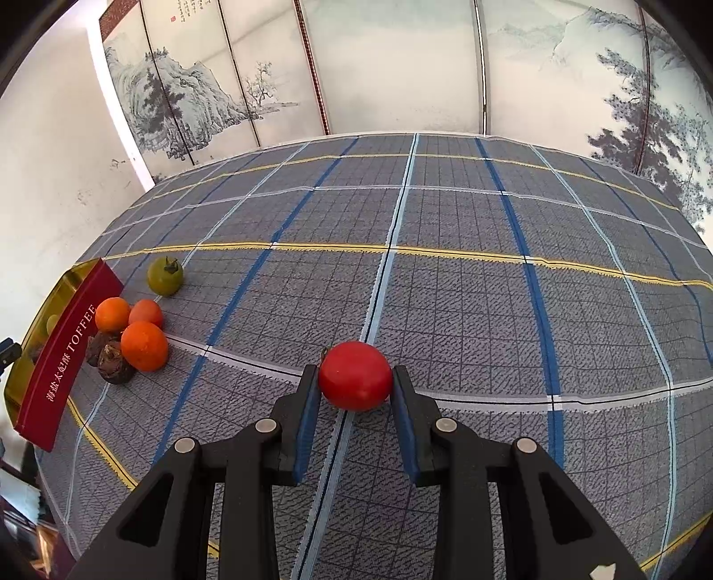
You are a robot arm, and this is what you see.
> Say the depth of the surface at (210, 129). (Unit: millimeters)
1031 millimeters
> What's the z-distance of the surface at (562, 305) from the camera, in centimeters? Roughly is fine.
14 centimeters
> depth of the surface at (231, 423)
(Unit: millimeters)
129 millimeters
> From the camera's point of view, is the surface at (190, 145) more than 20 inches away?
Yes
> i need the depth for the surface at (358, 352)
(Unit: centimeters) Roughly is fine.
11 centimeters
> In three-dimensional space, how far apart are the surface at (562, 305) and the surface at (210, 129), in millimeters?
1510 millimeters
